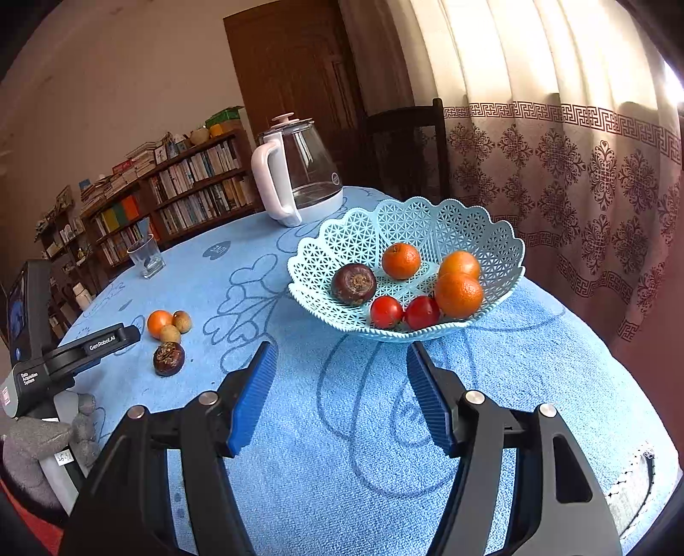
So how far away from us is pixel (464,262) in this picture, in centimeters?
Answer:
21.4 cm.
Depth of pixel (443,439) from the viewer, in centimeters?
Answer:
6.4 cm.
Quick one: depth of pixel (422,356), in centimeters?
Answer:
9.8 cm.
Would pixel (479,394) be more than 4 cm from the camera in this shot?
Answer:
Yep.
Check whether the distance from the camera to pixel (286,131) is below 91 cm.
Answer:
Yep.
